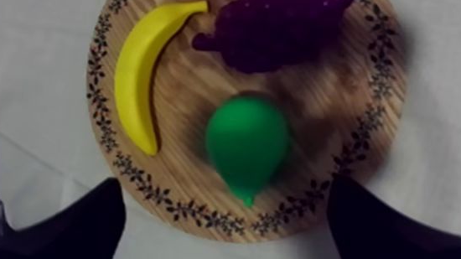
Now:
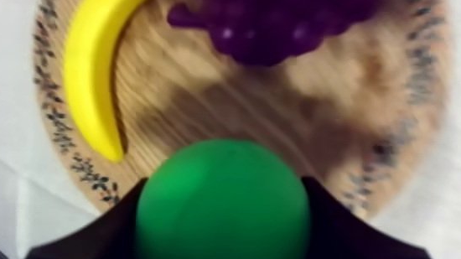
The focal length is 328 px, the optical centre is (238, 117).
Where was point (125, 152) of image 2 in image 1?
[159, 149]
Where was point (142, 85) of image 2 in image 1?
[173, 96]
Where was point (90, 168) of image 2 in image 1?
[129, 163]
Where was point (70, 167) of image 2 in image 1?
[113, 163]
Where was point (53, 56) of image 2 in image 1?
[103, 76]
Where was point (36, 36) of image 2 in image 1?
[90, 61]
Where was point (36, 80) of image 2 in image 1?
[89, 95]
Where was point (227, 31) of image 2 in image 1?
[232, 51]
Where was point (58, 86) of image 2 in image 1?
[106, 99]
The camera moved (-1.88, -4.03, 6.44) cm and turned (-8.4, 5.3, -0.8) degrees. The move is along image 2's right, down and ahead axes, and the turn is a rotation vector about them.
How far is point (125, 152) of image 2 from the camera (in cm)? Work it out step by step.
In image 1: (159, 149)
Lens distortion: too large to triangulate
Depth ≈ 23.3 cm
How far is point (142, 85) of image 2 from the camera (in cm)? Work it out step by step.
In image 1: (173, 96)
Lens distortion: small
Corrected for the turn = (173, 96) rotated by (8.4, -5.3, 0.8) degrees = (140, 45)
Shift in y = 45 - 85 = -40 px
Pixels from centre = 45 - 117 = -72 px
Depth = (focal length × move down - pixels from centre × move ahead) / shift = (328 × (-4.03) - (-72) × 6.44) / (-40) = (-1321.84 - (-463.68)) / (-40) = -858.16 / (-40) = 21.5 cm
